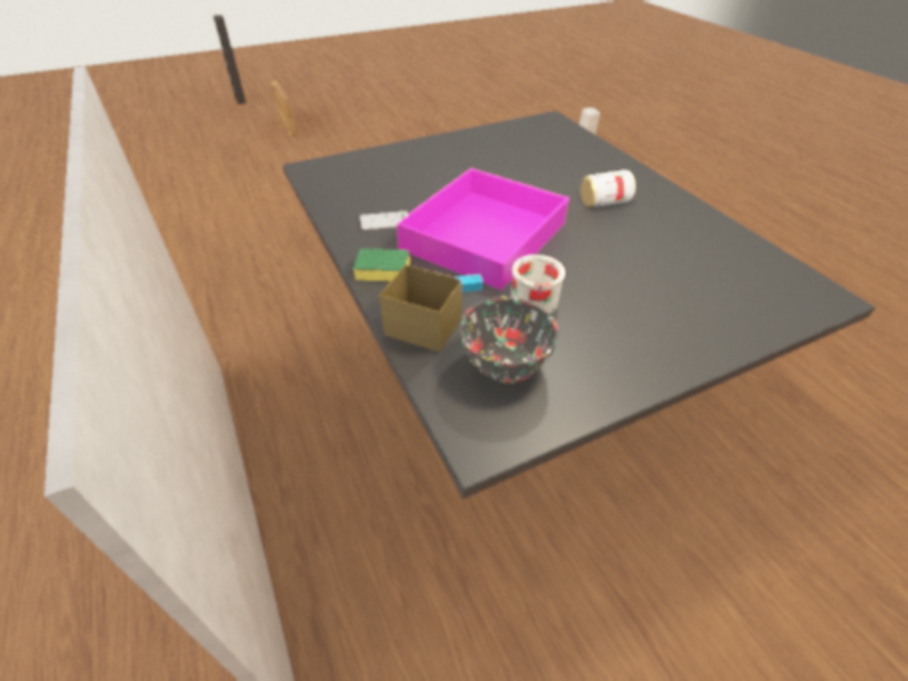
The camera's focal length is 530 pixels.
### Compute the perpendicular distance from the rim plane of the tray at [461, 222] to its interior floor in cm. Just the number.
6.1

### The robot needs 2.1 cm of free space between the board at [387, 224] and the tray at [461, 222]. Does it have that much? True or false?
true

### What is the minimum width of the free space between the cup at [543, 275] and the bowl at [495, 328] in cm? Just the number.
5.7

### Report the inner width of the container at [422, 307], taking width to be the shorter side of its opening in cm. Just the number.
9.4

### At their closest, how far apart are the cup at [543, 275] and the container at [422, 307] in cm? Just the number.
10.9

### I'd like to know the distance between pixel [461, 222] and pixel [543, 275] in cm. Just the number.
29.1

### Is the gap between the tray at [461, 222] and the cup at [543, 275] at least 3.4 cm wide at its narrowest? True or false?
false

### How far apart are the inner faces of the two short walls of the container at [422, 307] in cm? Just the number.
11.1

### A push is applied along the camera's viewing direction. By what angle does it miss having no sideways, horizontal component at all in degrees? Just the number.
46

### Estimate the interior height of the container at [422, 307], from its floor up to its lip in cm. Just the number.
9.2

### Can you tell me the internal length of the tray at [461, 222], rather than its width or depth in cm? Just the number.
29.4

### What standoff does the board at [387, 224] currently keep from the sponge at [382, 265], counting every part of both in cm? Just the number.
11.2

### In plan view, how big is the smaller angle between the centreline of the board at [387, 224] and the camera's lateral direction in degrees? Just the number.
11

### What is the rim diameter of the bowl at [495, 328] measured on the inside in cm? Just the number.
15.4

